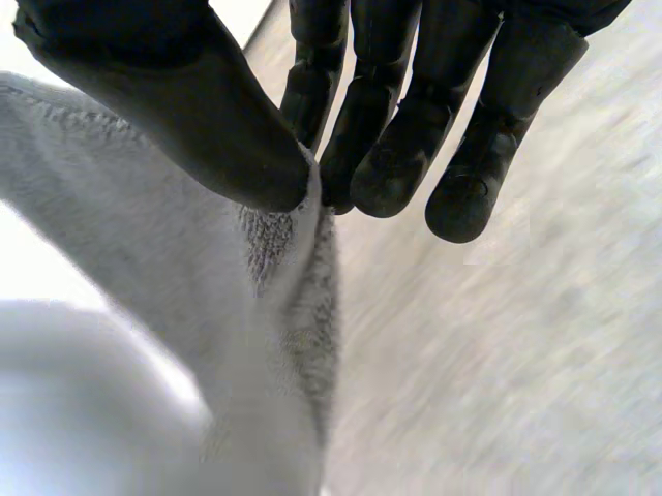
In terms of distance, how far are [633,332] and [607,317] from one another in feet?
0.086

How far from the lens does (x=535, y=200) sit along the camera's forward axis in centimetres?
50.9

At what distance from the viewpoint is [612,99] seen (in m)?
0.487

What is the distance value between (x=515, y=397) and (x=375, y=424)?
183 mm

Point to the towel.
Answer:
(187,269)

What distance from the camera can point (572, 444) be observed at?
16.96 inches

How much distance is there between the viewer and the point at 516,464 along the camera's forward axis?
1.485 feet

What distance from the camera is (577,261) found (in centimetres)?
46.9

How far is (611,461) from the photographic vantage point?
0.412 metres

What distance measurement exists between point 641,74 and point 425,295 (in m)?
0.369

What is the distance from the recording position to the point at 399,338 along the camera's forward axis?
0.557 meters

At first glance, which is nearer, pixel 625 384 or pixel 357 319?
pixel 625 384

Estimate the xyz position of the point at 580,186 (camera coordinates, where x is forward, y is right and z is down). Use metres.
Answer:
(0.486, 0.304, -0.070)

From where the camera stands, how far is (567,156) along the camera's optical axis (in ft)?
1.641

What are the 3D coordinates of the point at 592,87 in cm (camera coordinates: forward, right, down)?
(50.3, 33.0, -19.6)

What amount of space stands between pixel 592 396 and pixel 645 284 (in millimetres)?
133

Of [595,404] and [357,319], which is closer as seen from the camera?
[595,404]

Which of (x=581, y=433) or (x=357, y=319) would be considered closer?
(x=581, y=433)
